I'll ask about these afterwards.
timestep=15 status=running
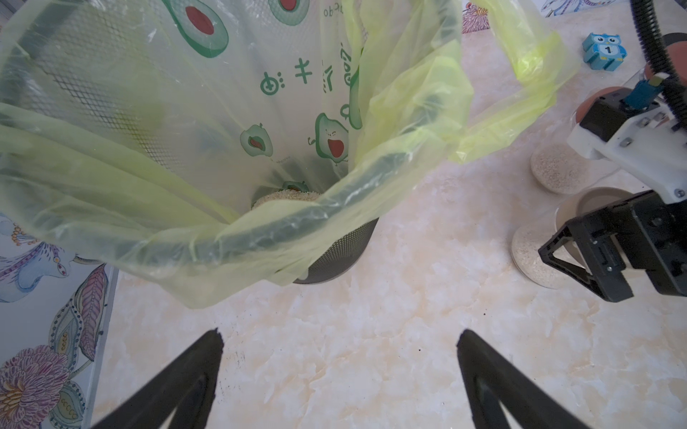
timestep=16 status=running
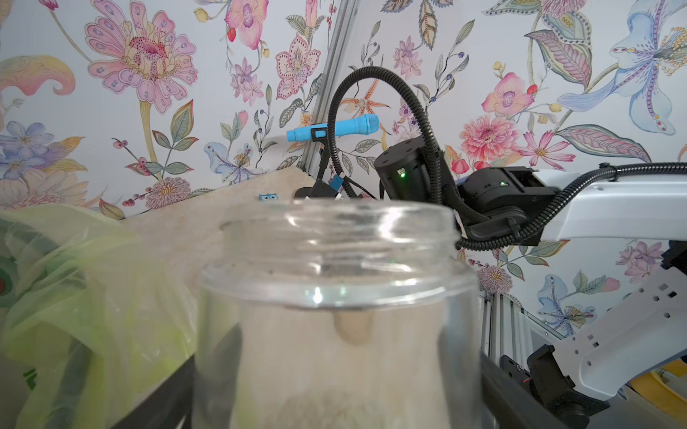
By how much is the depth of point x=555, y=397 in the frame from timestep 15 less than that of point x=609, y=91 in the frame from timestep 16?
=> 20.7 cm
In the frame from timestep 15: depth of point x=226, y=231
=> 8.1 cm
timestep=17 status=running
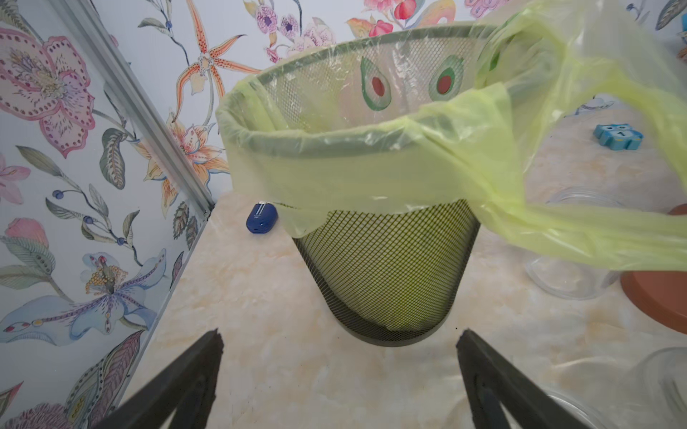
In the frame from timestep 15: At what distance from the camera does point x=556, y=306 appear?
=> 30.2 cm
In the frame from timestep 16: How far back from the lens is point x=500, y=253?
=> 67.6 cm
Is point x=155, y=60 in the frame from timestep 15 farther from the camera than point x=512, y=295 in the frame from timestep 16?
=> no
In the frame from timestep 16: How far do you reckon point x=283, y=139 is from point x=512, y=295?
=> 80.8 cm
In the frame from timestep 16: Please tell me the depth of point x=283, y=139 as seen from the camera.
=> 75.8 cm
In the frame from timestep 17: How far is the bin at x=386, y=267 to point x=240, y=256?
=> 34.7 cm
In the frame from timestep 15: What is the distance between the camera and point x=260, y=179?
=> 32.4 cm
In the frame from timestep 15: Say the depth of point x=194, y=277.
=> 8.4 cm
